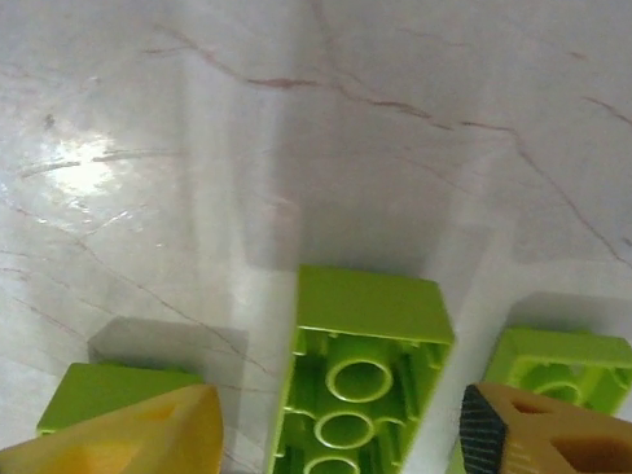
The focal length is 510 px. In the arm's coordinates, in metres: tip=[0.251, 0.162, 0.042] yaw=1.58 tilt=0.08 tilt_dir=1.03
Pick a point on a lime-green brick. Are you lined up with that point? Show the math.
Lime-green brick: pixel (373, 334)
Where the gripper would land: (338, 365)
Error right in the picture ≈ 0.007 m
Error up in the picture ≈ 0.011 m
Picture right, in the arm's axes = (cos(yaw), sin(yaw)) = (cos(1.58), sin(1.58)) = (-0.009, 1.000)
Picture up, in the arm's axes = (-sin(yaw), cos(yaw)) = (-1.000, -0.009)
Move = error right × picture right + error up × picture up = 0.007 × (-0.009, 1.000) + 0.011 × (-1.000, -0.009) = (-0.011, 0.007) m
Target = tip + move = (0.251, 0.162) + (-0.011, 0.007) = (0.240, 0.169) m
Distance to move = √((-0.011)² + 0.007²) = 0.013 m
Lined up (within 0.02 m)? 0.013 < 0.02, so yes
